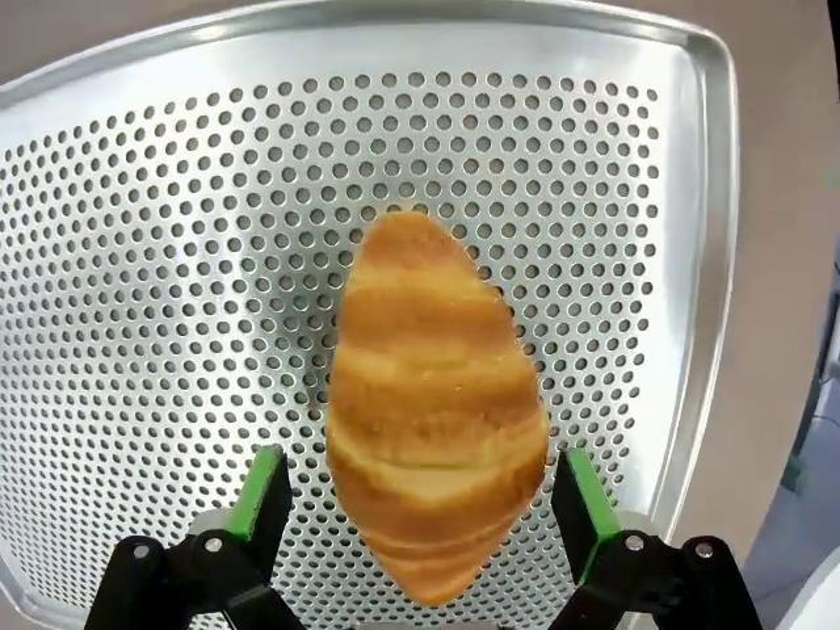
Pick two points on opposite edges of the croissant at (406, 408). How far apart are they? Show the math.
Real size ≈ 6.1 cm
Edges: (328, 408), (542, 408)
Apparent size = 542 - 328 = 214 px
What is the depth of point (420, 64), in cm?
13.1
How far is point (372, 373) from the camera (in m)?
0.12
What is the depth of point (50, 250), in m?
0.14
